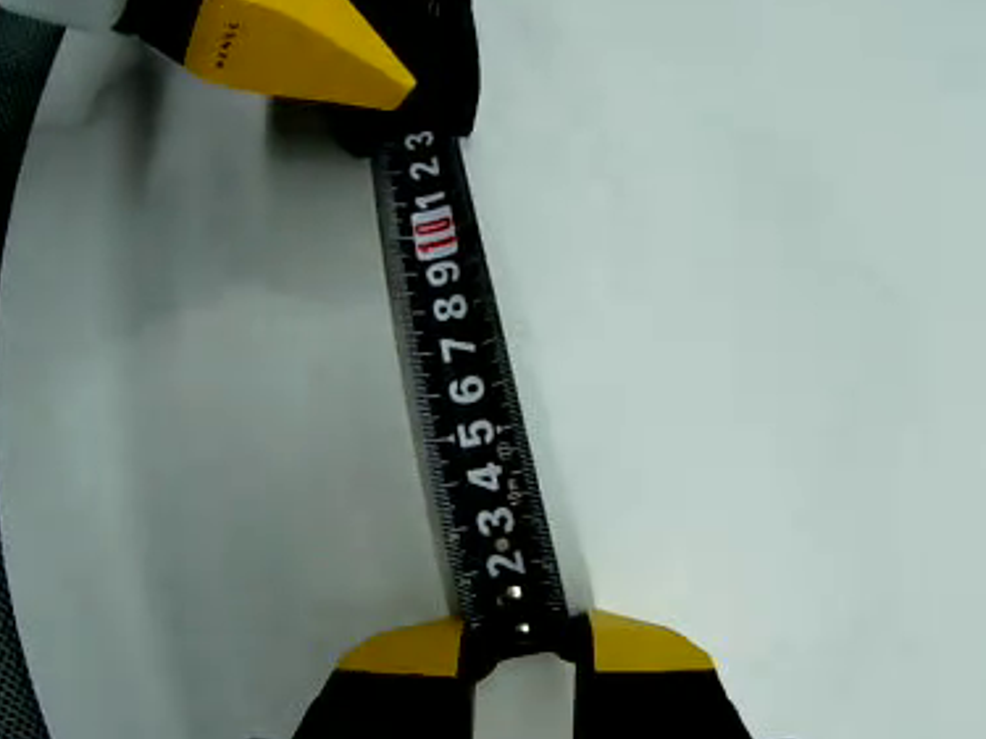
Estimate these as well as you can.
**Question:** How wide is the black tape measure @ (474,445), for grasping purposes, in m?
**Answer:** ~0.023 m

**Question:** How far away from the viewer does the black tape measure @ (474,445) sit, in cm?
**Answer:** ~11.8 cm

